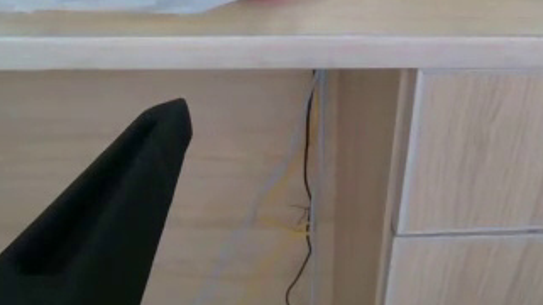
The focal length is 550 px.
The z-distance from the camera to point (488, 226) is 37 cm.
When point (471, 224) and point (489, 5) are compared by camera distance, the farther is point (471, 224).
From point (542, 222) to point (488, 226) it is 4 cm.
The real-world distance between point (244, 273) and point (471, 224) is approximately 79 cm.
